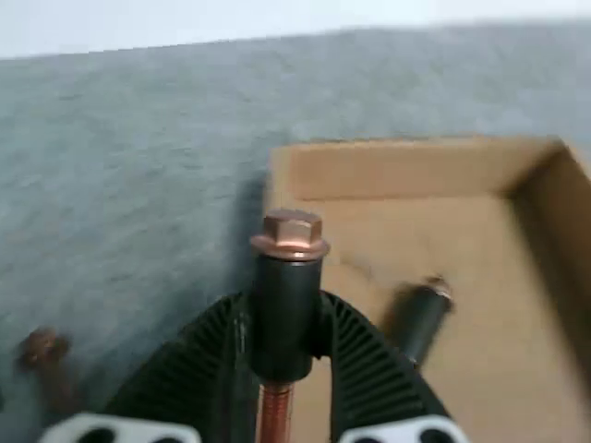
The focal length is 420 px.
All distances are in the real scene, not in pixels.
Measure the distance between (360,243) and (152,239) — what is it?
11.8cm

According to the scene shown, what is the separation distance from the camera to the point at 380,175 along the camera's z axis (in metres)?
0.235

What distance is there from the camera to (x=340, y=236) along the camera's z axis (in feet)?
0.771

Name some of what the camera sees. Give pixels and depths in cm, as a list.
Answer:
- box [416, 185]: 24.2 cm
- black sleeve [284, 305]: 11.4 cm

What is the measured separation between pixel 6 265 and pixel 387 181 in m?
0.217

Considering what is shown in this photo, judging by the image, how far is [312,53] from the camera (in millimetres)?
375

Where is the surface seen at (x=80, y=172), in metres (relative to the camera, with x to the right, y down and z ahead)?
(-0.149, -0.033, 0.276)

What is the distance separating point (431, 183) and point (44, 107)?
295 mm

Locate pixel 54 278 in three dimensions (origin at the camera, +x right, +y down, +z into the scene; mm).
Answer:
(-134, 30, 223)

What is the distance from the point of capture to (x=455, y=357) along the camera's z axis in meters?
0.190

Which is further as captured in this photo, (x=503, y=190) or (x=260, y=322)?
(x=503, y=190)

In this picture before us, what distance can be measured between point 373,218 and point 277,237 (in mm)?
139

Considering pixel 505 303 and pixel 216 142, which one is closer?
pixel 505 303

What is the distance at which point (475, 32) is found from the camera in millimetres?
402

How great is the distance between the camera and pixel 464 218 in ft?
0.799

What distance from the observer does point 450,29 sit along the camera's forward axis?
0.406 m

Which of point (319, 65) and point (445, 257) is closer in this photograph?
point (445, 257)

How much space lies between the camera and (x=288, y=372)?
118 millimetres
